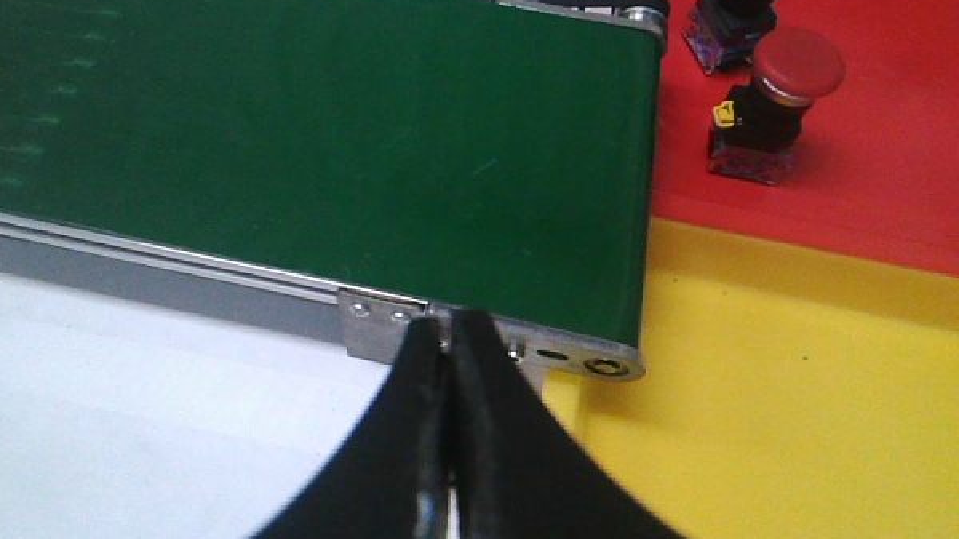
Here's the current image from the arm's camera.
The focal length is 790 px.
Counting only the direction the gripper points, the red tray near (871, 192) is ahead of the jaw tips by 27.0 cm.
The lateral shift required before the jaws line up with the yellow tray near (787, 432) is 14.0 cm right.
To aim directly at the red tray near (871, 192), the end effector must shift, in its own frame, down.
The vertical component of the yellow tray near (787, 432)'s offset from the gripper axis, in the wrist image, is 15.2 cm down.
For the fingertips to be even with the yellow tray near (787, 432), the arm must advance 17.5 cm.
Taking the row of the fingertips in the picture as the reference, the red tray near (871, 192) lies above it.
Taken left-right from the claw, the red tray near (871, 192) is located 21.0 cm right.
